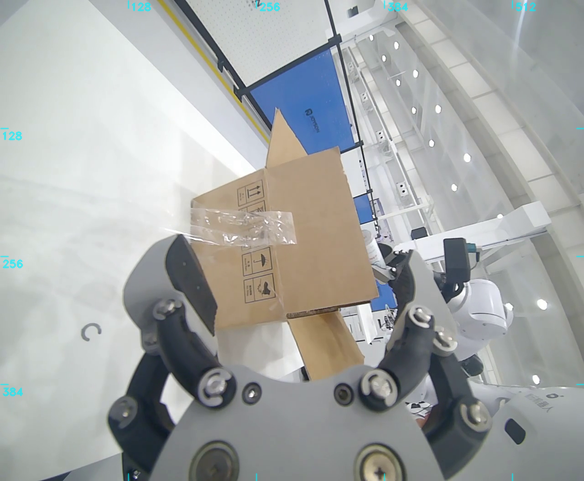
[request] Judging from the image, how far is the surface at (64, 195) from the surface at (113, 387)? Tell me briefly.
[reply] Around 8.5 inches, point to point.
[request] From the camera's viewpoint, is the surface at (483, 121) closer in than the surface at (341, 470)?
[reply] no
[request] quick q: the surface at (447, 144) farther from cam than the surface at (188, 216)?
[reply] yes
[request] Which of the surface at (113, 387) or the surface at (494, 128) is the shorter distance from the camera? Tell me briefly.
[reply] Going with the surface at (113, 387).
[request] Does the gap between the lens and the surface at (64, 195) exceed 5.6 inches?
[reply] yes
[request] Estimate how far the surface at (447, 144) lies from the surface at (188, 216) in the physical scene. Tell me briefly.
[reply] Roughly 270.5 inches.
